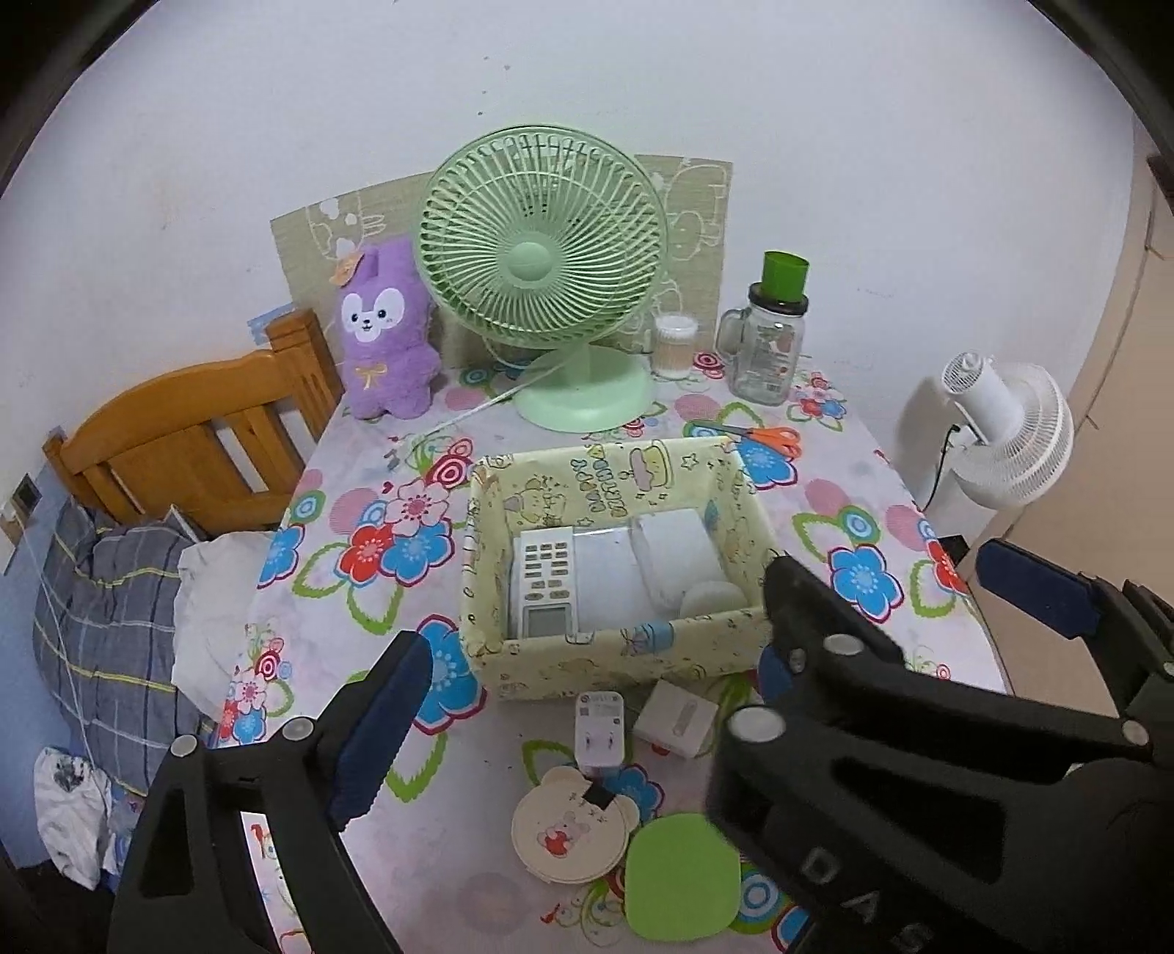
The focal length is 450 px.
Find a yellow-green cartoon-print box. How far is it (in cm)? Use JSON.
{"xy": [601, 485], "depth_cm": 34.9}
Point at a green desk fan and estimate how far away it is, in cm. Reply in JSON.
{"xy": [544, 233], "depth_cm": 29.1}
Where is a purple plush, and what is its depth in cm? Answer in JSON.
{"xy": [389, 359], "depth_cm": 47.3}
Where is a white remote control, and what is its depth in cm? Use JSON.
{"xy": [544, 607], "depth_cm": 32.2}
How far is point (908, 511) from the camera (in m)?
0.41
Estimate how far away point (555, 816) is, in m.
0.24
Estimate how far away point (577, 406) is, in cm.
49.7
